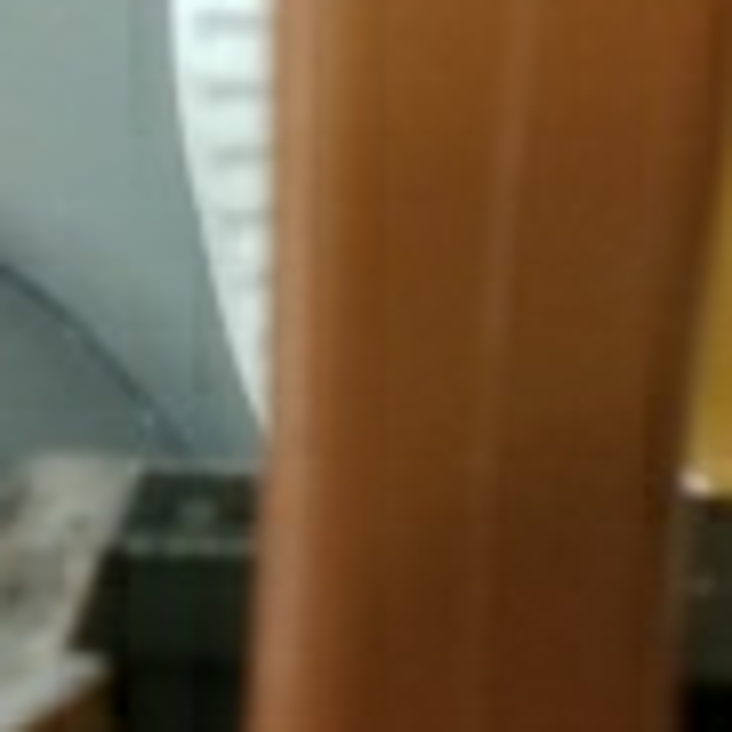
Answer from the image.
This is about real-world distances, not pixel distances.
Question: Please estimate how far the point at 20,454 lies from the point at 462,36.
Answer: About 9.7 inches

Question: Depth of the point at 462,36 from the viewer?
Answer: About 1.4 inches

Question: I want to know how far the point at 20,454 is from the camera.
Answer: About 10.5 inches

Question: Could you tell me how far apart the point at 20,28 and the point at 44,357 really are?
Answer: About 2.6 inches

